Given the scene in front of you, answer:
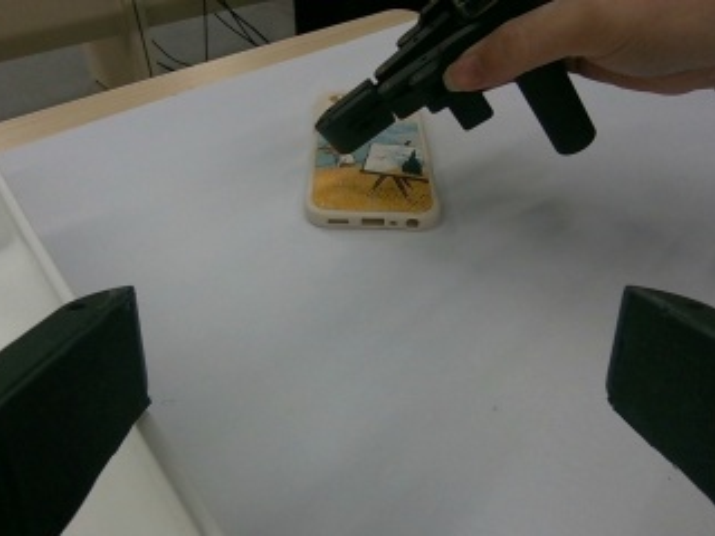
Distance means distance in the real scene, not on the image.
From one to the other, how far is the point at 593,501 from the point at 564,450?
20 millimetres

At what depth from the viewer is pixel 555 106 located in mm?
265

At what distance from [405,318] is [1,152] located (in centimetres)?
31.2

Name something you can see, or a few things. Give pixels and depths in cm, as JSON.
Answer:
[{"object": "phone case", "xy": [376, 170], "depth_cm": 31.1}]

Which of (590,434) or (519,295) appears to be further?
(519,295)

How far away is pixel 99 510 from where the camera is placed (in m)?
0.168

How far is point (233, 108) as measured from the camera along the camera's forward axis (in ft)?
1.310

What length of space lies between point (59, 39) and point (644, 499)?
1.732 m

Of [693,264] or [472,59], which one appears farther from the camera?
[693,264]

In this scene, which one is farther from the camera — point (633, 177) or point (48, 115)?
point (48, 115)

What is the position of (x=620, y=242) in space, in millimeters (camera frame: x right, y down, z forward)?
(157, -15, 296)

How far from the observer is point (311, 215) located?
288 millimetres

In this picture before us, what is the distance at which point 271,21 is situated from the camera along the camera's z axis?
2.384 m

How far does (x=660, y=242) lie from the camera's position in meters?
0.298

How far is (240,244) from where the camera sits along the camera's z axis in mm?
276

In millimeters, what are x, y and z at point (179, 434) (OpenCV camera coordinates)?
(-71, 67, 191)

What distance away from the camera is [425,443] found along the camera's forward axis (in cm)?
19.5

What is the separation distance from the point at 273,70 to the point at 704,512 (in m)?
0.446
